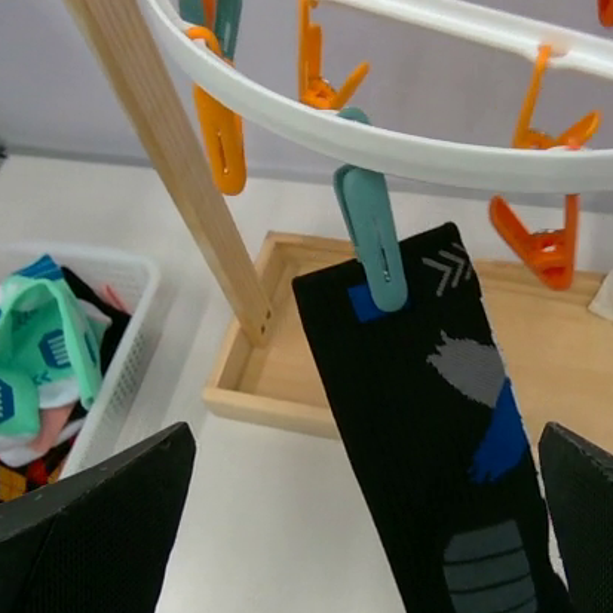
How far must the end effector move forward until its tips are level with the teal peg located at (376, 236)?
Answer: About 9 cm.
